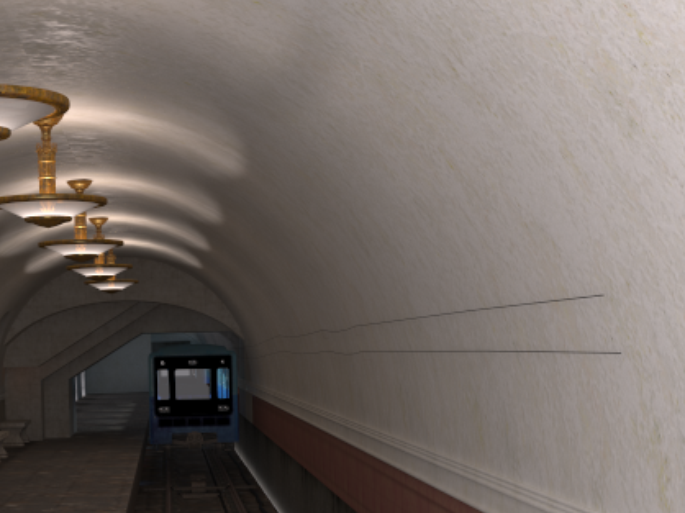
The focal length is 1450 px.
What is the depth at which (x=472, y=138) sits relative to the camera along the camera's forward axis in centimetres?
645

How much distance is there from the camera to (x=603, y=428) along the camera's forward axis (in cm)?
634

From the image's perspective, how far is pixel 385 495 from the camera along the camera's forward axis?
42.1ft

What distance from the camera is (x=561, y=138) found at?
5.46 m

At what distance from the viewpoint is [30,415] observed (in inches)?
1274

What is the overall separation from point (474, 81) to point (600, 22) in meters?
1.41

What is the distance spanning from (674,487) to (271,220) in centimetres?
888

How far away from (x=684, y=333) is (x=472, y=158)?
1.77 metres

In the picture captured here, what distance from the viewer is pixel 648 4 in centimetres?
414

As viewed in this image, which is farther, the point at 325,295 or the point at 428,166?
the point at 325,295

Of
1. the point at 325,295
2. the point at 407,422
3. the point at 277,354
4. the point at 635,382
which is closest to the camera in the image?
the point at 635,382

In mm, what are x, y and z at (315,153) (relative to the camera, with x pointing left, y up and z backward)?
(183, 671, -9631)

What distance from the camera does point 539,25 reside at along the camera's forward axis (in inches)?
193

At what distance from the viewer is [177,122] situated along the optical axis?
11643mm

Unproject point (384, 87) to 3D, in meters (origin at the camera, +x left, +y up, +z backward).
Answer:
(-0.19, 0.79, -7.03)

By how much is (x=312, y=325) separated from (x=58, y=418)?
17784 mm

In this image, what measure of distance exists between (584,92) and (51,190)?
25.6ft

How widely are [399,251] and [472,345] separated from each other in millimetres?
1194

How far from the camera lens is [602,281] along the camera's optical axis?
583cm

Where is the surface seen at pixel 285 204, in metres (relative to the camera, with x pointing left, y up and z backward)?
(0.49, 0.44, -12.51)

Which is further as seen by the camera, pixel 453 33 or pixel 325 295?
pixel 325 295

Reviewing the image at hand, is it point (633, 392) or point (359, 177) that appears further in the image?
point (359, 177)

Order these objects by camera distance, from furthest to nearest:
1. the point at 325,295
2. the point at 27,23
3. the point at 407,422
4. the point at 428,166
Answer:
the point at 325,295 > the point at 407,422 > the point at 27,23 > the point at 428,166
